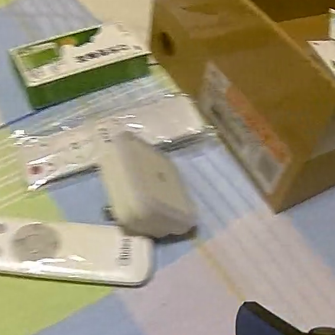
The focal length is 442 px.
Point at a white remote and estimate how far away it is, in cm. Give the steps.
Location: (64, 249)
Opposite edges: (60, 280), (66, 222)
Size in pixels = sqrt((66 - 60)^2 + (280 - 222)^2) = 58 px
True size: about 3.9 cm
Distance from the camera = focal length * true size / size in pixels = 442 * 3.9 / 58 = 29.7 cm
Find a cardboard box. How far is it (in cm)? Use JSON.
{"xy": [256, 107], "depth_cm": 29.2}
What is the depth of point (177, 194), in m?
0.289
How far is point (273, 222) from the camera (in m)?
0.313
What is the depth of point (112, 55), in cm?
36.8
